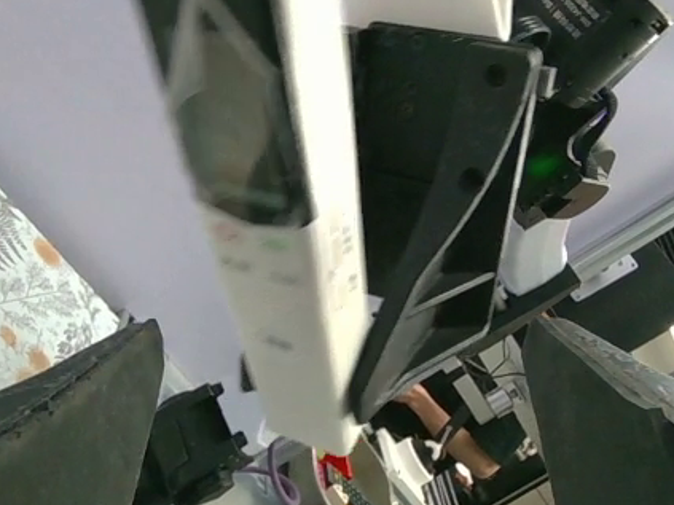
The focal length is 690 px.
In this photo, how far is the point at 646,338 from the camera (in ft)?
3.434

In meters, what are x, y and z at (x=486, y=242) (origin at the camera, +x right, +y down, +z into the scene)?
(0.052, -0.003, 0.234)

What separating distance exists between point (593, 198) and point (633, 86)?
0.563 metres

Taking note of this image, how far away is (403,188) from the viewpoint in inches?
9.72

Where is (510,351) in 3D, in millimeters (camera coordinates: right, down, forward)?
(288, 163, 1126)

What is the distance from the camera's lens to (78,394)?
0.328ft

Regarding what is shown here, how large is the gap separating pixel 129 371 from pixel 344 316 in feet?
0.200

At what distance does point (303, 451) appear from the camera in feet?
3.301

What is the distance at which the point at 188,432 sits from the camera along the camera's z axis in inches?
22.50

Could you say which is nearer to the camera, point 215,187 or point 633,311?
point 215,187

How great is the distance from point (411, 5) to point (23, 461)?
19.9cm

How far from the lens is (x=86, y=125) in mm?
801

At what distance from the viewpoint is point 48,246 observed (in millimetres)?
811

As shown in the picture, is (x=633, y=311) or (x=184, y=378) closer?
(x=184, y=378)

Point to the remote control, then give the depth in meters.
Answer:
(273,223), 0.138 meters

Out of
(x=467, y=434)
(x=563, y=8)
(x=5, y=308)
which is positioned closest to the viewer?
(x=563, y=8)

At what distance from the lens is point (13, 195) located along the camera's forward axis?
81.8cm

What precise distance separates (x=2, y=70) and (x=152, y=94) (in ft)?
0.531
